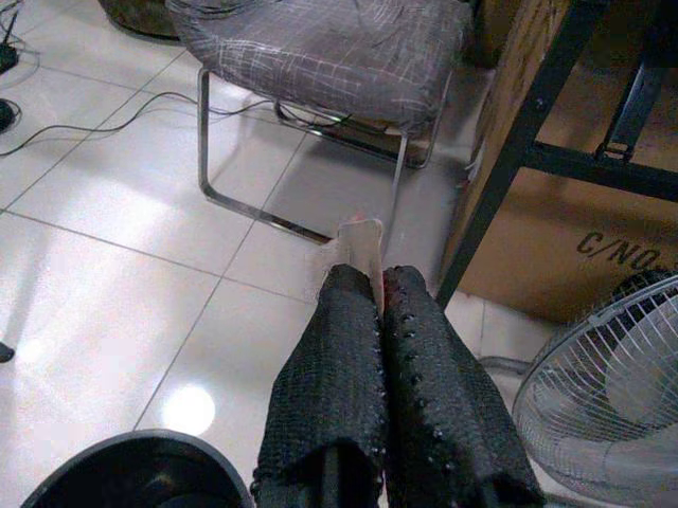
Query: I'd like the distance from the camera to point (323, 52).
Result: 68.1 cm
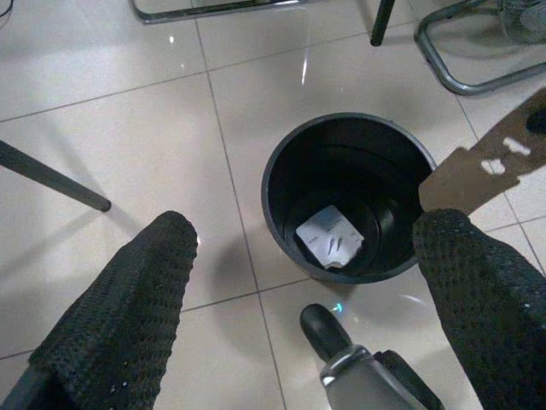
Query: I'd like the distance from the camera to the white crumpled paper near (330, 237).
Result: 68.1 cm
